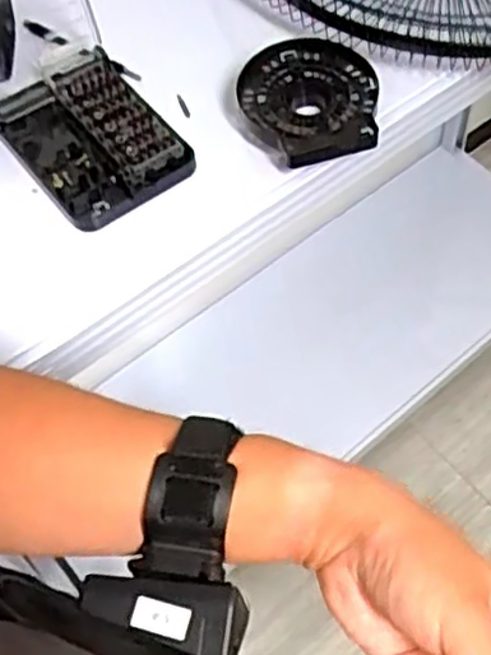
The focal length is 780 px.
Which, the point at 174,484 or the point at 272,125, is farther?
the point at 272,125

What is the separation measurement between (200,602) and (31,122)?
484mm

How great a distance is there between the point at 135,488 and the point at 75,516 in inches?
1.10

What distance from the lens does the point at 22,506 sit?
0.354 metres

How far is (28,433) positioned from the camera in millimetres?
358

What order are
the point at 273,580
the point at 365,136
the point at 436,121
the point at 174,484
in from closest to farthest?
1. the point at 174,484
2. the point at 365,136
3. the point at 436,121
4. the point at 273,580

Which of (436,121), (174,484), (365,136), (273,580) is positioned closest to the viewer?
(174,484)

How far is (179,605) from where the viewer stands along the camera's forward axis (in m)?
0.343

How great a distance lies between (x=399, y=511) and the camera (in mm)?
337

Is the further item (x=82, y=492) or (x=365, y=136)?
(x=365, y=136)

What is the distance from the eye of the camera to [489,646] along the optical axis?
297 mm

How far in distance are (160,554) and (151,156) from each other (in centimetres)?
38.4

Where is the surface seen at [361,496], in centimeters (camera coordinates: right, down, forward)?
(5.2, 7.5, 34.2)

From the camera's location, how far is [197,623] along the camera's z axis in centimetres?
33.9

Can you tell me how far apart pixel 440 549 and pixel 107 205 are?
41.0 cm

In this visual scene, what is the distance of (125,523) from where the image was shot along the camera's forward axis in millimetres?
356

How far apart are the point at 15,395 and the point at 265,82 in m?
0.418

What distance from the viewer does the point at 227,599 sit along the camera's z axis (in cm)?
34.4

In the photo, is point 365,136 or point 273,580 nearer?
point 365,136

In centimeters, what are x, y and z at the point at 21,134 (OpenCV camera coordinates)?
(-18.6, -16.2, 69.1)

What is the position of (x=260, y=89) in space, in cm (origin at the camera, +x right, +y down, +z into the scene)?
(1.5, -20.5, 67.9)

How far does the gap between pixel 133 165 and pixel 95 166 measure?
3.4 cm

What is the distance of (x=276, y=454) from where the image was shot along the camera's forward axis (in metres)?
0.359
